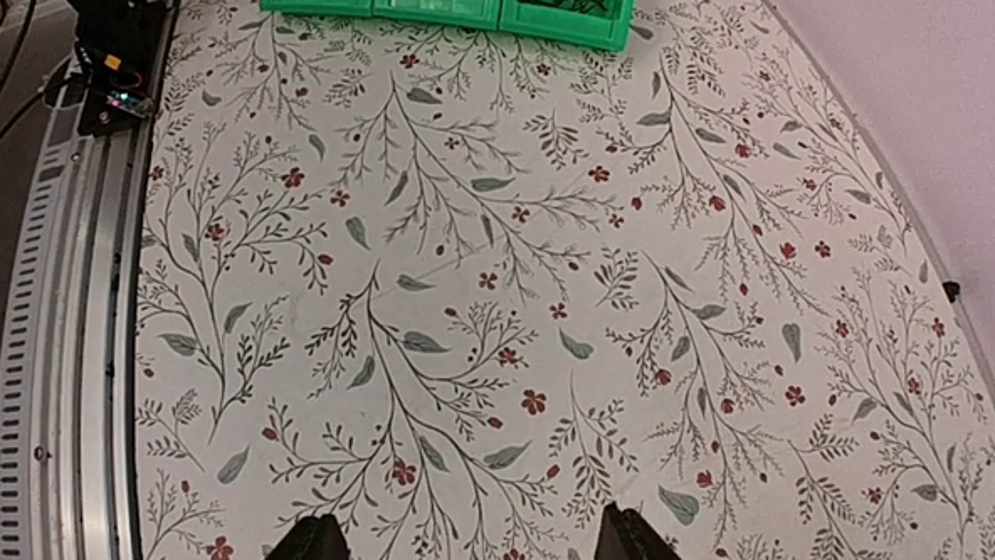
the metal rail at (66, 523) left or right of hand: left
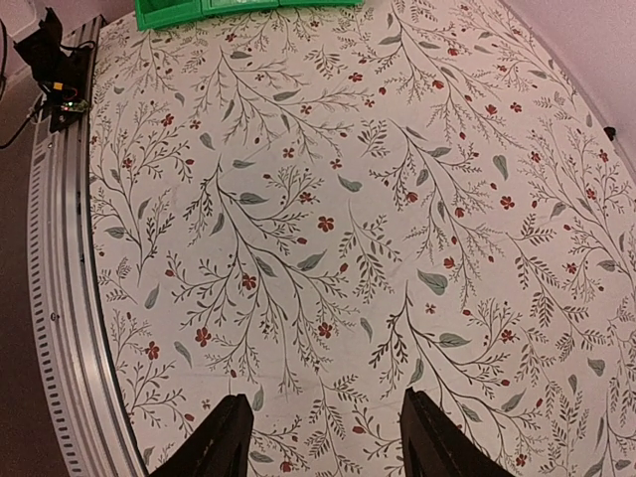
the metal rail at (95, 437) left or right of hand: left
